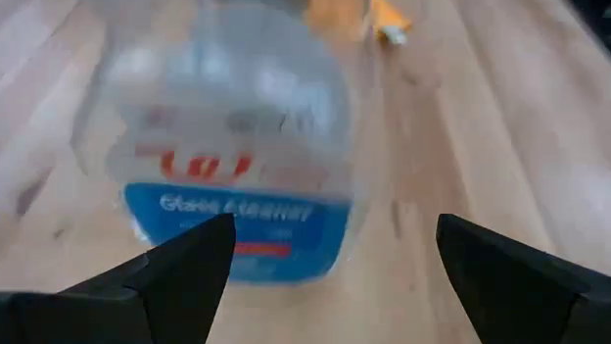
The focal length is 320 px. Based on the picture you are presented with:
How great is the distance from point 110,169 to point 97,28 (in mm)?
190

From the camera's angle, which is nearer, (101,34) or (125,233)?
(125,233)

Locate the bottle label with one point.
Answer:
(239, 221)

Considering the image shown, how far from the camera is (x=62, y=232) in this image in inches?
8.03

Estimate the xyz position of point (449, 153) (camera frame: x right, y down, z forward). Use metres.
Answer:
(0.110, -0.014, 0.240)

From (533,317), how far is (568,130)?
0.26 m

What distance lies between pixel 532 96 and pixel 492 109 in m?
0.04

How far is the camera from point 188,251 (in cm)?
7.4

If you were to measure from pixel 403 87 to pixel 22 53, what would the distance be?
36.4 centimetres

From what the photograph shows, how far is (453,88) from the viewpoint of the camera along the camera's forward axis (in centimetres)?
28.1

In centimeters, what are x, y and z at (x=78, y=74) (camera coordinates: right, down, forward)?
(-20.7, -8.9, 29.0)

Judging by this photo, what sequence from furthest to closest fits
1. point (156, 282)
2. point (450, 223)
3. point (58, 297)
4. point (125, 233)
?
1. point (125, 233)
2. point (450, 223)
3. point (156, 282)
4. point (58, 297)

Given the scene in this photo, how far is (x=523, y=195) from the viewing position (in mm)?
218

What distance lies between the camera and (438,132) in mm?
251

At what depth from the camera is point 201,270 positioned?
7.9cm

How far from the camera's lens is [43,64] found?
0.977 ft

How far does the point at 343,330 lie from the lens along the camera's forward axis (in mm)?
172

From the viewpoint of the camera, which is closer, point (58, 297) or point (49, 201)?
point (58, 297)
